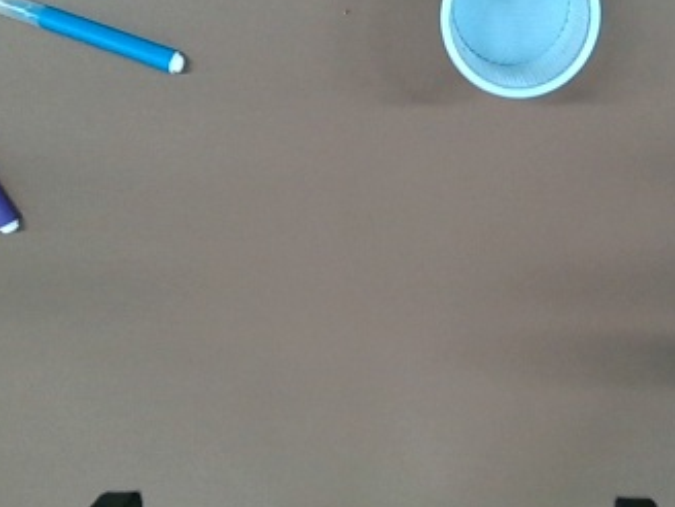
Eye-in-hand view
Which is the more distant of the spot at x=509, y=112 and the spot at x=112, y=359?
spot at x=112, y=359
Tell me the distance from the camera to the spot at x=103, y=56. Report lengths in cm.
57.6
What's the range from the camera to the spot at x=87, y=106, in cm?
59.2
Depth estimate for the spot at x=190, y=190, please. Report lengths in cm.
60.5
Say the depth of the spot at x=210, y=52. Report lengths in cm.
56.5
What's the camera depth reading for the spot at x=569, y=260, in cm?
58.3
